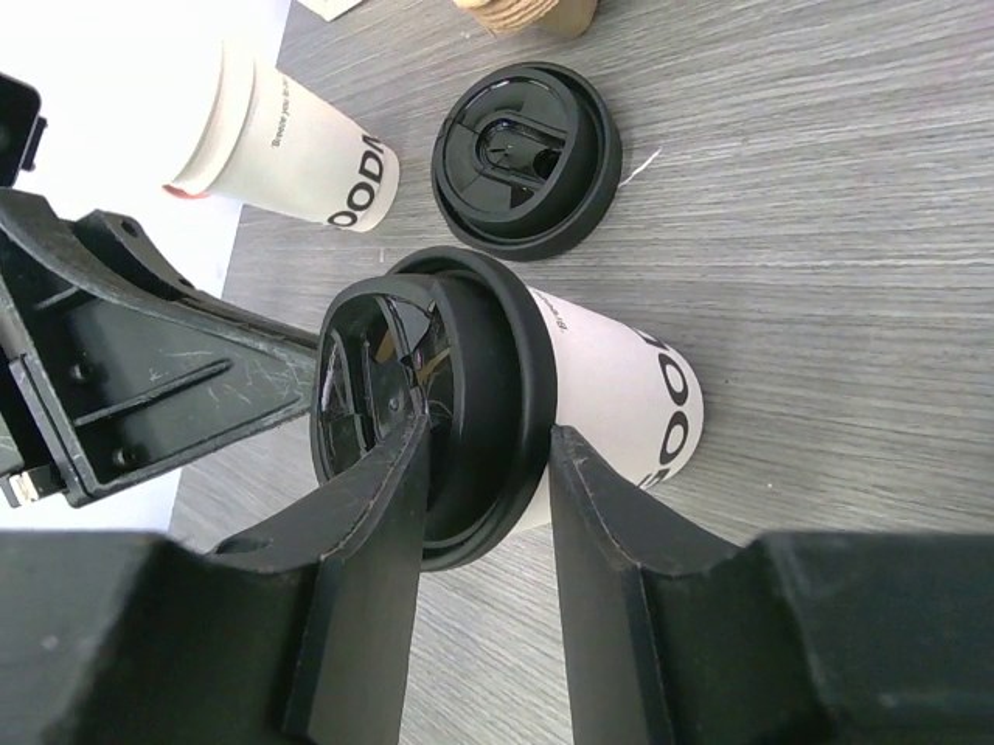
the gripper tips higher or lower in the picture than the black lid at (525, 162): lower
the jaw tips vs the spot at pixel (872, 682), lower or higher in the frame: higher
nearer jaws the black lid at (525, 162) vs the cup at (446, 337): cup
